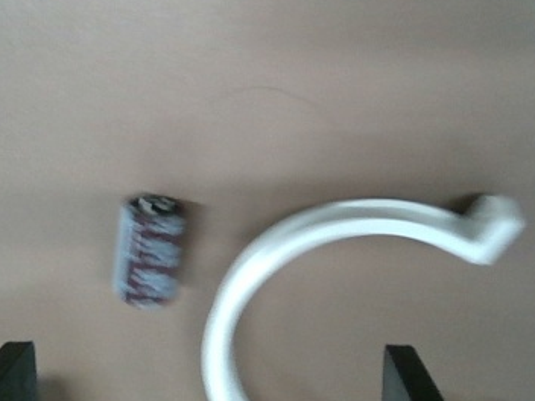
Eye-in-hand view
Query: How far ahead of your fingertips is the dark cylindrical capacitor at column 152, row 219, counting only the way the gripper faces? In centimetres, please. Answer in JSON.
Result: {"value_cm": 10.4}
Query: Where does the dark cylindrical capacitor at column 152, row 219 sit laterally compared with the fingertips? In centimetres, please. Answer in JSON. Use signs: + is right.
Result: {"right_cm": -3.2}
